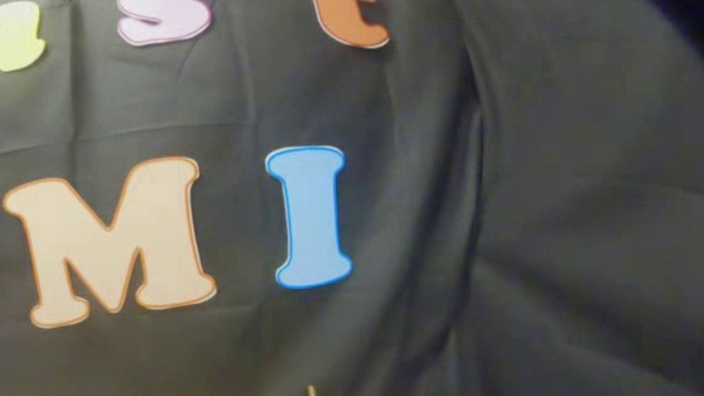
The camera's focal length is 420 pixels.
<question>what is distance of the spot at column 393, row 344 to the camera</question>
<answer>Approximately 869 millimeters.</answer>
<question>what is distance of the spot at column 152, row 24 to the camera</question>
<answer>Approximately 701 millimeters.</answer>
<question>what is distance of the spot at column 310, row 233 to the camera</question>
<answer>Approximately 794 millimeters.</answer>
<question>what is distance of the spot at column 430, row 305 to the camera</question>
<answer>Approximately 921 millimeters.</answer>
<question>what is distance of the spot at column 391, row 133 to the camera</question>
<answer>Approximately 904 millimeters.</answer>
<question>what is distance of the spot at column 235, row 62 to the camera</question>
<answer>Approximately 760 millimeters.</answer>
